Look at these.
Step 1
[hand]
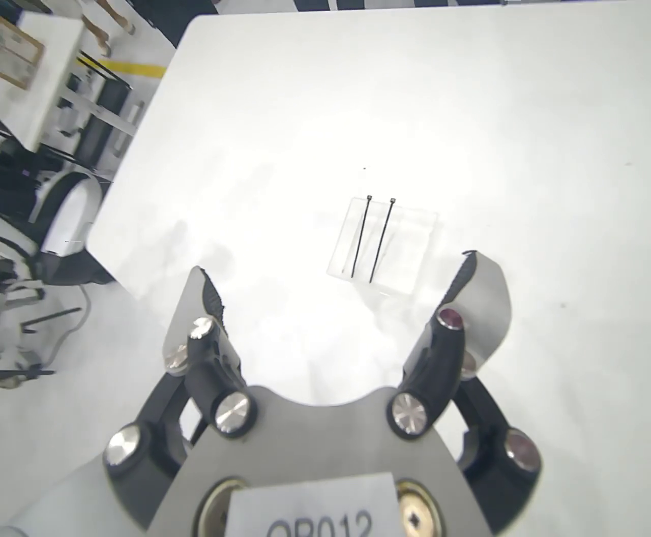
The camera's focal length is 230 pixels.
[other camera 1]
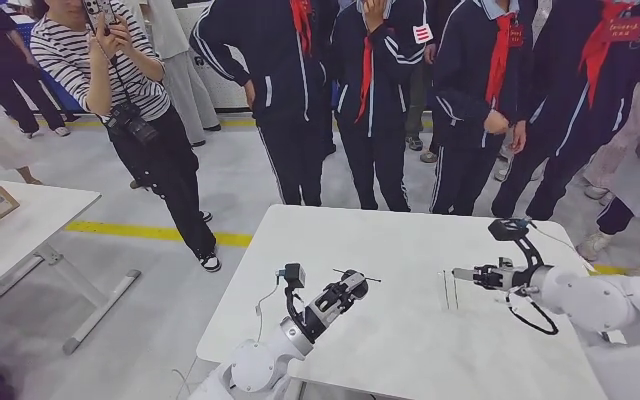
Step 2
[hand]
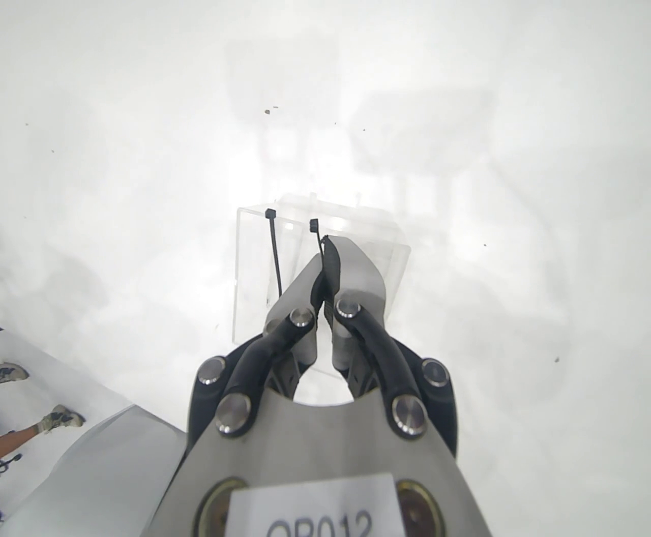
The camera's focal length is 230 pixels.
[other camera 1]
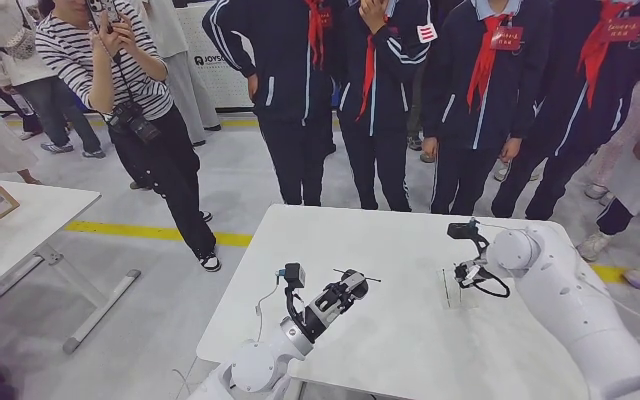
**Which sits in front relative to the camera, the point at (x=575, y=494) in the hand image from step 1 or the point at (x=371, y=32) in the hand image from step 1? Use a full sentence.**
Between the point at (x=575, y=494) in the hand image from step 1 and the point at (x=371, y=32) in the hand image from step 1, the one closer to the camera is the point at (x=575, y=494) in the hand image from step 1.

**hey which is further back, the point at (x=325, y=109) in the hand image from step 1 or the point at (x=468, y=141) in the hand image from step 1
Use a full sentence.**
From the camera's viewpoint, the farther of the point at (x=325, y=109) in the hand image from step 1 and the point at (x=468, y=141) in the hand image from step 1 is the point at (x=325, y=109) in the hand image from step 1.

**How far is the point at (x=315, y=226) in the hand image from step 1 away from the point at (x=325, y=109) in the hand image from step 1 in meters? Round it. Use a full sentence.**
Measured point to point, the point at (x=315, y=226) in the hand image from step 1 and the point at (x=325, y=109) in the hand image from step 1 are 0.18 m apart.

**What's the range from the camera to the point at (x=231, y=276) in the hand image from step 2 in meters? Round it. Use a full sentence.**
The distance between the lens and the point at (x=231, y=276) in the hand image from step 2 is 0.19 m.

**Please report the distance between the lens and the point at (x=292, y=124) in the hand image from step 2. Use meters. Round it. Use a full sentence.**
Looking through the camera, the point at (x=292, y=124) in the hand image from step 2 is about 0.14 m away.

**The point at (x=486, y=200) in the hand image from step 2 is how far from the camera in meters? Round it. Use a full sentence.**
The estimated depth of the point at (x=486, y=200) in the hand image from step 2 from the camera is 0.13 m.

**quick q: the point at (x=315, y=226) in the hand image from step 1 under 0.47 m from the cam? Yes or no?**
Yes.

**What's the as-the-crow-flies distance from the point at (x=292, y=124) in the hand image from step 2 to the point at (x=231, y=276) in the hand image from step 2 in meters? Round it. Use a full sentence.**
The distance separating the point at (x=292, y=124) in the hand image from step 2 and the point at (x=231, y=276) in the hand image from step 2 is roughly 0.12 m.

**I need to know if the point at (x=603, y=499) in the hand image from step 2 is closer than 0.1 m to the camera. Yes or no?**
No.

